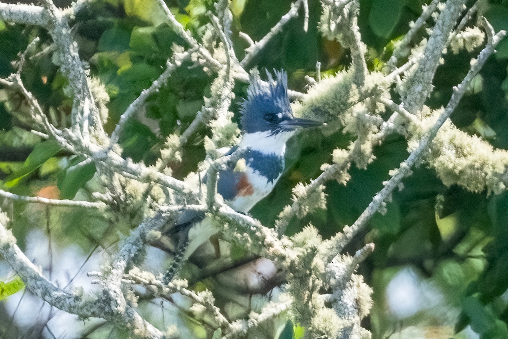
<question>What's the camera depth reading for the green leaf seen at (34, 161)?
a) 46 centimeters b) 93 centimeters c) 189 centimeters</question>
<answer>b)</answer>
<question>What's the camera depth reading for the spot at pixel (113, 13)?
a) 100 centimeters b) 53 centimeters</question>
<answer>a)</answer>
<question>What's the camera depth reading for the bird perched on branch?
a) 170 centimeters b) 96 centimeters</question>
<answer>b)</answer>
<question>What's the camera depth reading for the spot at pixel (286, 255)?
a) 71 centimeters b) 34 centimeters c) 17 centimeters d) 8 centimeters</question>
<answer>a)</answer>
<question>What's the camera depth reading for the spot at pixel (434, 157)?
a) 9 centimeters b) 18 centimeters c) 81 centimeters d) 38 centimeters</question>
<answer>c)</answer>
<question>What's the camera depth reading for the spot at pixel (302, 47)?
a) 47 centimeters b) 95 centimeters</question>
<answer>b)</answer>
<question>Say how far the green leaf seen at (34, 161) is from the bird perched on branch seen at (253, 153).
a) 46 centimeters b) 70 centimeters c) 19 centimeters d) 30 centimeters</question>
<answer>d)</answer>
